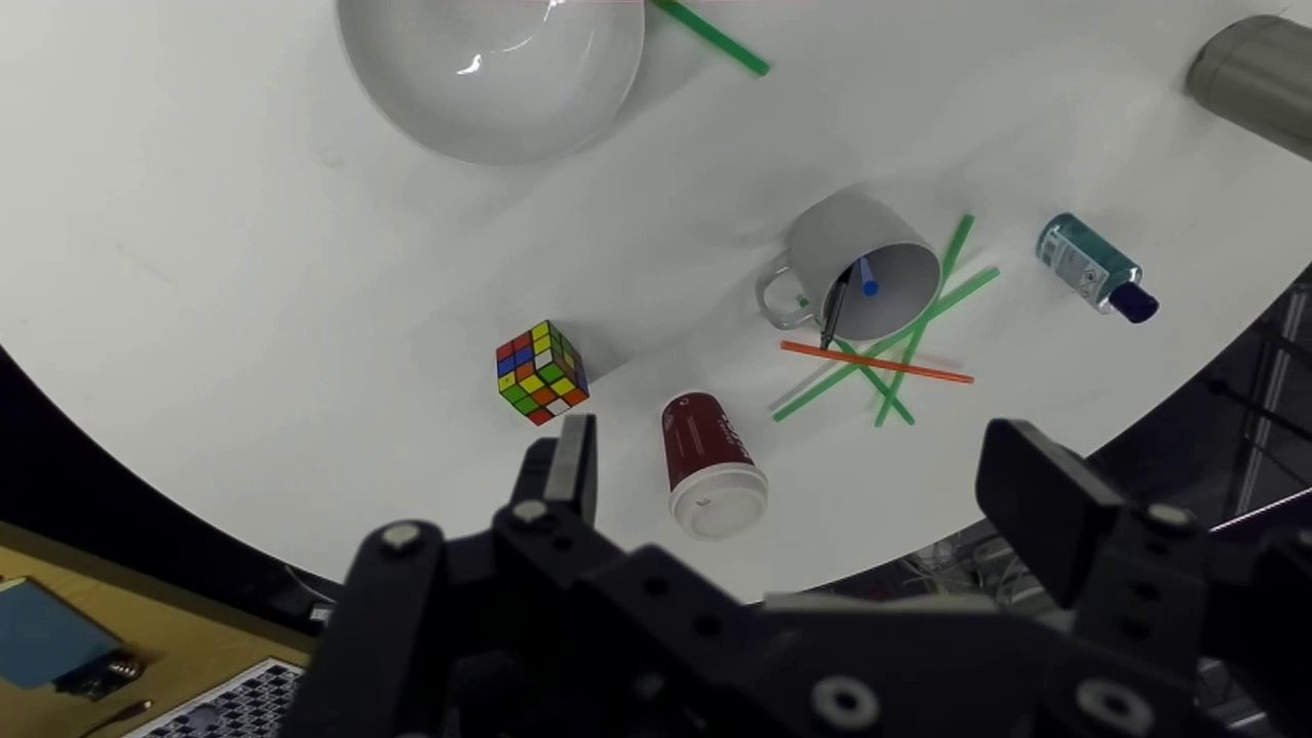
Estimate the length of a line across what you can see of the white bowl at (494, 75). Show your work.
Actual span ≈ 16.7 cm
Edge pixels: (361, 82), (631, 82)
Apparent span = 631 − 361 = 270 px
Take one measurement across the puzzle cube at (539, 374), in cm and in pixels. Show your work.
Actual span ≈ 7.0 cm
Edge pixels: (504, 396), (576, 353)
Apparent span = √((576 − 504)² + (396 − 353)²) = 84 px
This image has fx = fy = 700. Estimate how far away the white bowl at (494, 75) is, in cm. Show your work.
Distance = focal length × actual span ÷ apparent span = 700 × 16.7 ÷ 270 = 43.3 cm
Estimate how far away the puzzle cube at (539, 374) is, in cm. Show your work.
Distance = focal length × actual span ÷ apparent span = 700 × 7.0 ÷ 84 = 58.3 cm
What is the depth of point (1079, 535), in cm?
12.3
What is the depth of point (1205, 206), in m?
0.648
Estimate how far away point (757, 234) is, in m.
0.568
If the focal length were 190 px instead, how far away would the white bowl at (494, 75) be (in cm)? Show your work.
Distance = focal length × actual span ÷ apparent span = 190 × 16.7 ÷ 270 = 11.8 cm
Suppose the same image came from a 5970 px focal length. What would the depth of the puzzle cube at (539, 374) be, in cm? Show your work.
Distance = focal length × actual span ÷ apparent span = 5970 × 7.0 ÷ 84 = 497.5 cm
